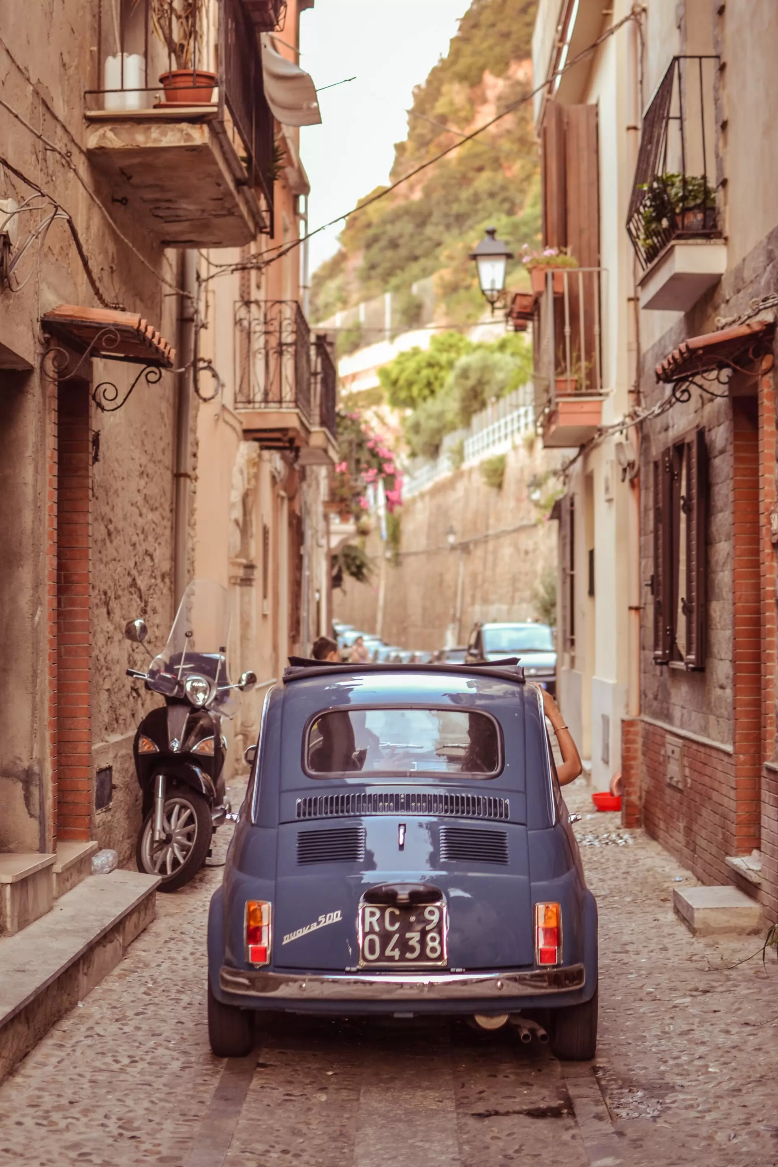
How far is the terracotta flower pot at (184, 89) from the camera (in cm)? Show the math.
Edge pixels: (158, 80), (217, 79)
Real size: about 38.5 cm
Size in the image = sqrt((217 - 158)^2 + (80 - 79)^2) = 59 px
Focal length: about 1470 px
Distance = focal length * real size / size in the image = 1470 * 38.5 / 59 = 959.2 cm
